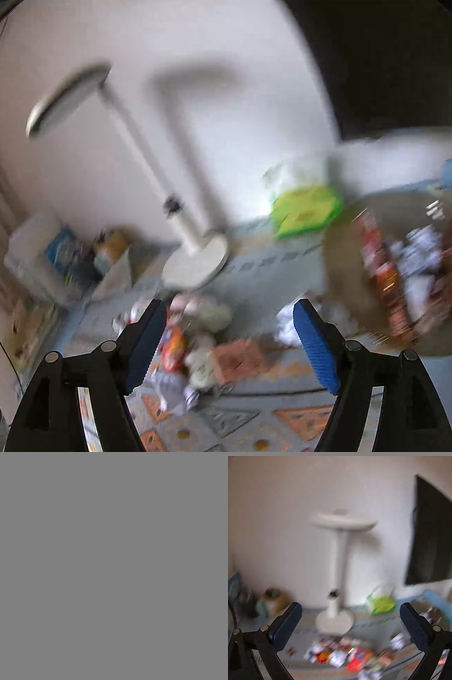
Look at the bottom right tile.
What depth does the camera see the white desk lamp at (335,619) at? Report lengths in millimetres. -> Roughly 463 millimetres.
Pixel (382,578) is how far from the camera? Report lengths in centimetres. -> Roughly 56 centimetres.
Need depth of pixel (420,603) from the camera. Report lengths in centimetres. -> Roughly 48 centimetres.
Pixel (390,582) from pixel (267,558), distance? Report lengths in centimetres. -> Roughly 60 centimetres.
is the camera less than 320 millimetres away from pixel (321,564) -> No.
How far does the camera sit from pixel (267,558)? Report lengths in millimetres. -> Roughly 428 millimetres.
